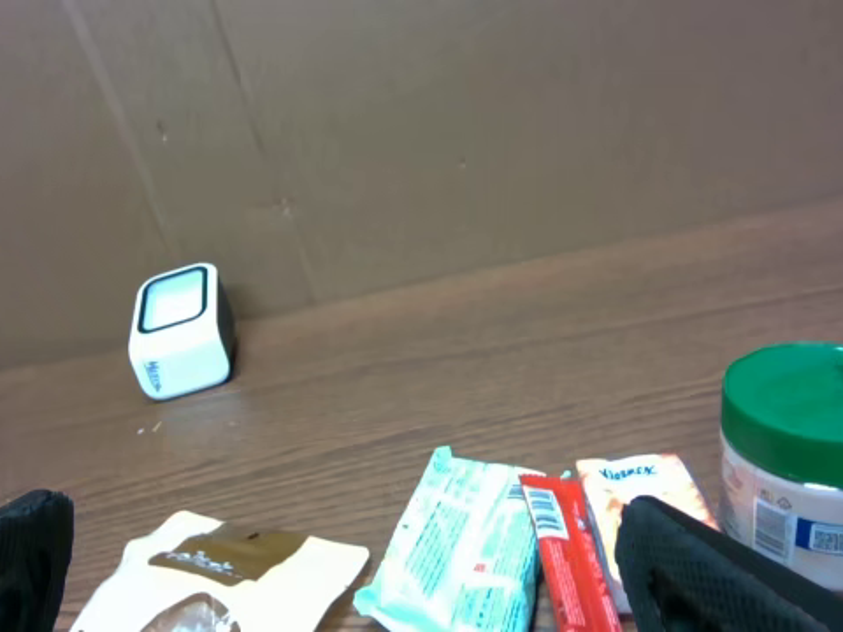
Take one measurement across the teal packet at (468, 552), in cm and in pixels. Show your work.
Physical span ≈ 6.8 cm
Endpoints: (395, 532), (537, 572)
Apparent span = sqrt((537 - 395)^2 + (572 - 532)^2) = 148 px
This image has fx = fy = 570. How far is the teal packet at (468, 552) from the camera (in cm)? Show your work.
Distance from the camera = focal length * physical span / apparent span = 570 * 6.8 / 148 = 26.2 cm
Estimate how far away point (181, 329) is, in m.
0.54
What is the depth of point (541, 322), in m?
0.49
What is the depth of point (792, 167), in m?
0.53
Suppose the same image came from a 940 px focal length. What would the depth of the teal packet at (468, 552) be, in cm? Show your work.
Distance from the camera = focal length * physical span / apparent span = 940 * 6.8 / 148 = 43.2 cm
